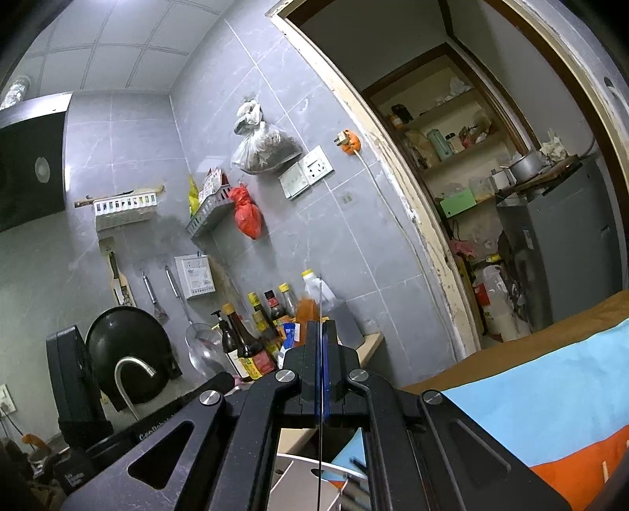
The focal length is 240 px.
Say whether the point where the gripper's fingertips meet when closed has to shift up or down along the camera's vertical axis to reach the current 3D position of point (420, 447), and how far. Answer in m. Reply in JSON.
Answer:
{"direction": "down", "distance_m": 0.019}

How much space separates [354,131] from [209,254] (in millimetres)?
739

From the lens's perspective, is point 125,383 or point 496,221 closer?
point 125,383

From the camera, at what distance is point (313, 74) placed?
562mm

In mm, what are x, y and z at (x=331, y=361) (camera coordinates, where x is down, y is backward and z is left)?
(38, -90, -6)

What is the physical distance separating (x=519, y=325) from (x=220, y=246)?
1.811 meters

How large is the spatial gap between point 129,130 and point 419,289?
1.389 m

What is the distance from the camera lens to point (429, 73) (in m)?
1.318

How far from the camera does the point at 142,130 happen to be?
2.721ft

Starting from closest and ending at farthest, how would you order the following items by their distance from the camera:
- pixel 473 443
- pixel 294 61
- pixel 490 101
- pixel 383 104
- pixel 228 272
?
pixel 473 443, pixel 294 61, pixel 228 272, pixel 490 101, pixel 383 104

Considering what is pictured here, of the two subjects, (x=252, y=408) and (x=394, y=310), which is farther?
(x=394, y=310)

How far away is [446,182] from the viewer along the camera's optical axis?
62.27 inches

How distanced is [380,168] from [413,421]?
0.590 meters

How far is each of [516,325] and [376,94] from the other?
1.994 meters

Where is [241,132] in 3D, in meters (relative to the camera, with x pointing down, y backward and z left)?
(-0.416, -0.649, 0.235)

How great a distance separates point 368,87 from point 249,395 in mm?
2109

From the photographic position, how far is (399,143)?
5.242ft

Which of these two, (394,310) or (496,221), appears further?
(496,221)

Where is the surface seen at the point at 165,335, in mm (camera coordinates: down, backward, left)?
(231, -660, 495)

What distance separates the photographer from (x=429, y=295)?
0.570m

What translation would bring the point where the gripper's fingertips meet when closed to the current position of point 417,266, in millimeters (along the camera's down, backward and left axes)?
(-33, -442, -253)

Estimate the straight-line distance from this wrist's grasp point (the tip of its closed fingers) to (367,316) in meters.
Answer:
0.581

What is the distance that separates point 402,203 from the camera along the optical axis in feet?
1.827

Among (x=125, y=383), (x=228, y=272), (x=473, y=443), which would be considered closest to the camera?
(x=473, y=443)

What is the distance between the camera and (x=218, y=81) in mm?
763

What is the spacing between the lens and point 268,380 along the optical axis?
77 mm

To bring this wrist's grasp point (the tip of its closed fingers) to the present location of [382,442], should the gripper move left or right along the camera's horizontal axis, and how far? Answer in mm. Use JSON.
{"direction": "right", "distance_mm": 16}
